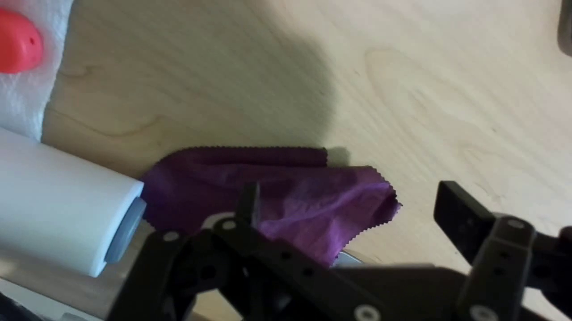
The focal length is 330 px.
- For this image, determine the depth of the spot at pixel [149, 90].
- 21.1 cm
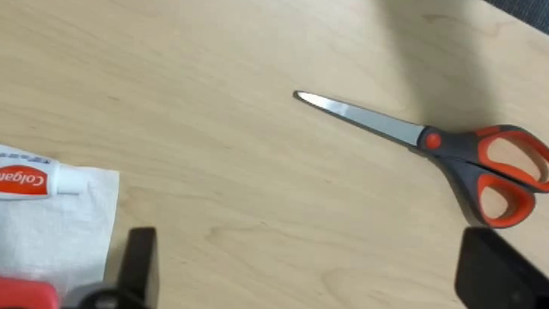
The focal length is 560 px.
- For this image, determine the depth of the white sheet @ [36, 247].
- 36.5 cm
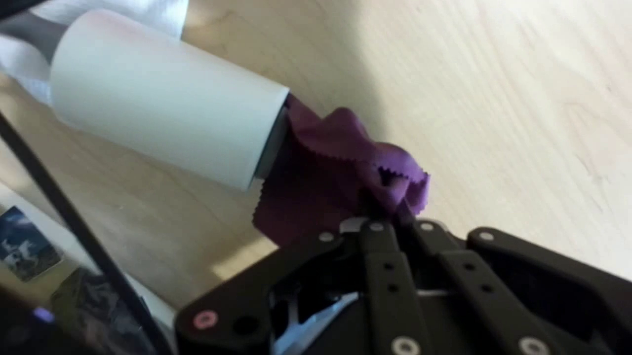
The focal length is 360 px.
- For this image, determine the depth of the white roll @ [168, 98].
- 17.3 cm
